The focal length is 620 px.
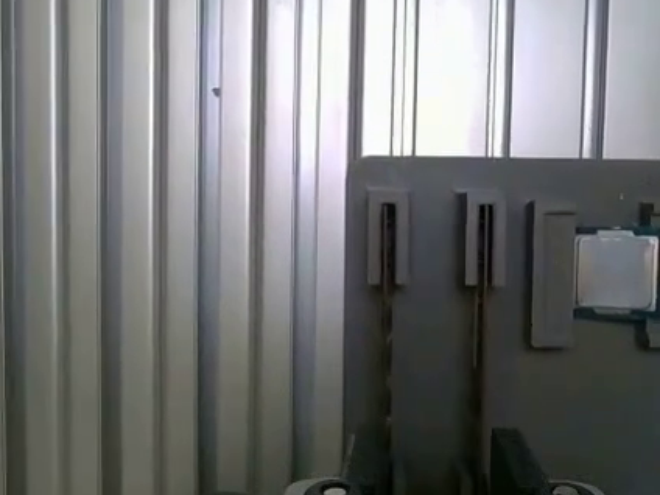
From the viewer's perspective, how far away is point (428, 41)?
0.248m

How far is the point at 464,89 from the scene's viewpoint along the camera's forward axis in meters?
0.248

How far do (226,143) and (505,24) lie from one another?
124 mm

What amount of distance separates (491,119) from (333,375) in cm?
12.4

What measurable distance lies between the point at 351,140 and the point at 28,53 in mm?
135

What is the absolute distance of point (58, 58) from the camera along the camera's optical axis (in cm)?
26.0

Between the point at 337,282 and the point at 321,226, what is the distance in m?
0.024

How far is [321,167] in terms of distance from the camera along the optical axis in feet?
0.832

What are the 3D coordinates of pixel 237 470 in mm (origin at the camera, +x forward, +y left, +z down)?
(261, 39, 94)

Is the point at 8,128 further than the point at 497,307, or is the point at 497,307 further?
the point at 8,128

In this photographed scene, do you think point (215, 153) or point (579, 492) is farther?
point (215, 153)

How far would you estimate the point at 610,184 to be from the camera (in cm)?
23.7

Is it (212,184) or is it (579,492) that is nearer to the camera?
(579,492)

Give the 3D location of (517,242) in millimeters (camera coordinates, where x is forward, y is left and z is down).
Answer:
(239, -75, -2)

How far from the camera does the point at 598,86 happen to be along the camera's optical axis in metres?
0.243

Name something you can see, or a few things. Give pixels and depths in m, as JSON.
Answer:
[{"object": "silver processor chip", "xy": [618, 271], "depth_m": 0.230}, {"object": "grey parts holder", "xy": [593, 407], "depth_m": 0.241}]

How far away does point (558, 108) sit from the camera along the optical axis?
0.804 ft

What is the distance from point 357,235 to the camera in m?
0.248
